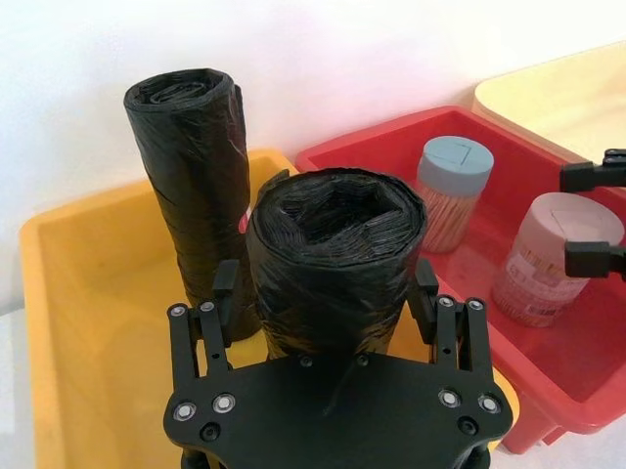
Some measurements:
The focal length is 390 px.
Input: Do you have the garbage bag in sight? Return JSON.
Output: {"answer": true}
